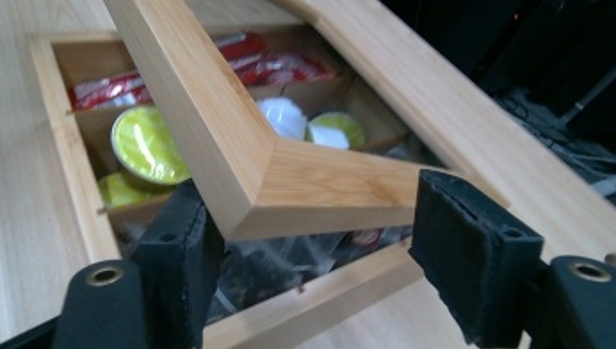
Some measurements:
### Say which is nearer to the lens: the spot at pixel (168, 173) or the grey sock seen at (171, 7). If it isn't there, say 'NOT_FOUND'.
NOT_FOUND

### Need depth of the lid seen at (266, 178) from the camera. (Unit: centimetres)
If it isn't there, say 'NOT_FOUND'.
Around 9.0 centimetres.

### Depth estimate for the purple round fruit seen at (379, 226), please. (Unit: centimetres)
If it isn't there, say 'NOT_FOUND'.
NOT_FOUND

